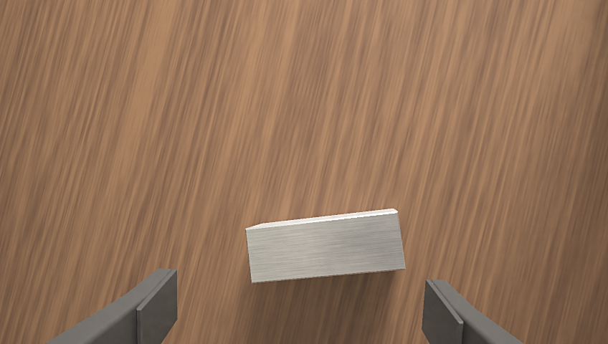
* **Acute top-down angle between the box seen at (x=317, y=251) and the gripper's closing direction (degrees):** 9 degrees
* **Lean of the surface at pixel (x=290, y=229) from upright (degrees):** 90 degrees
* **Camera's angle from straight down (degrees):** 10 degrees
